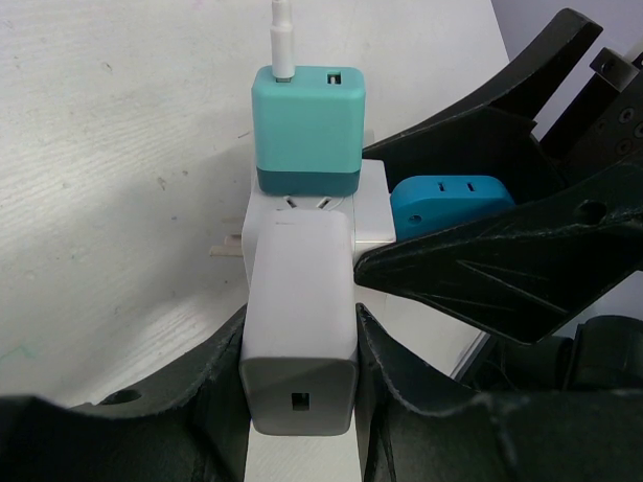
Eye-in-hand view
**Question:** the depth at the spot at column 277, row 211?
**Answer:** approx. 13.8 cm

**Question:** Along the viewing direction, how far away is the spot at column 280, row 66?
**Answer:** approx. 13.9 cm

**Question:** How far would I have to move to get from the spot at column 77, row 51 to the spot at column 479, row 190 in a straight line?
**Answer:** approx. 20.6 cm

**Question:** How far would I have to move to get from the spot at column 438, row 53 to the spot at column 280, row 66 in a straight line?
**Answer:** approx. 32.0 cm

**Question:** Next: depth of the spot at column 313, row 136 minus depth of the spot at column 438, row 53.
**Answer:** approx. -25.2 cm

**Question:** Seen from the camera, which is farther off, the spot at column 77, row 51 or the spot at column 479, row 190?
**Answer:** the spot at column 77, row 51

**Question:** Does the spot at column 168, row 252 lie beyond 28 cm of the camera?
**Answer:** no

